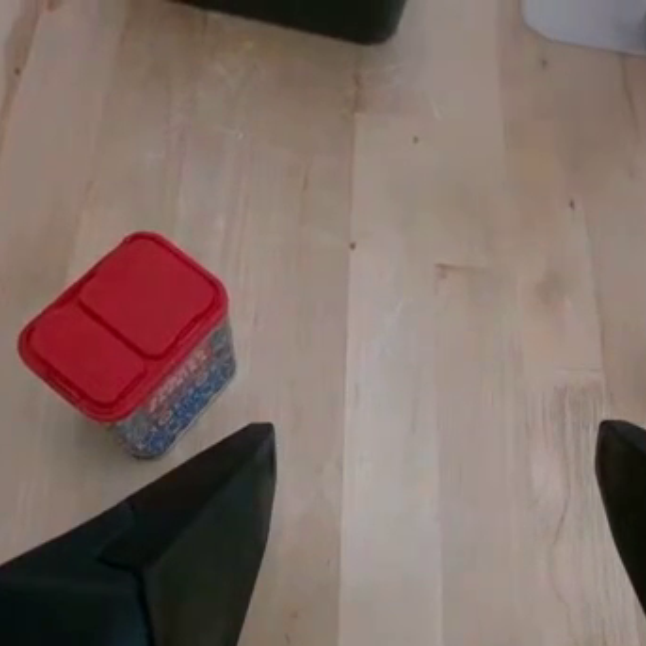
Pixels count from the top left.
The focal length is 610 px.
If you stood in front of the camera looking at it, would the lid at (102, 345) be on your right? Yes.
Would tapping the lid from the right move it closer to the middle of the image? No.
